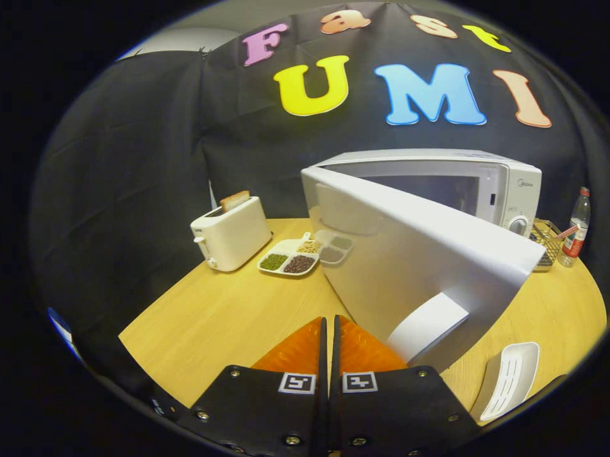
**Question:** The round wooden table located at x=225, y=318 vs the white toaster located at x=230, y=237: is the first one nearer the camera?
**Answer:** Yes

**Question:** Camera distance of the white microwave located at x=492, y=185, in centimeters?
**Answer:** 22.5 cm from the camera.

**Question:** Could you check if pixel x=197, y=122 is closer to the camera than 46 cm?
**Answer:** No

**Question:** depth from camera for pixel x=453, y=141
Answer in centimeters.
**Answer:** The depth is 50.3 cm.

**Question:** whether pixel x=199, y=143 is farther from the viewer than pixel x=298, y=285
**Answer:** Yes

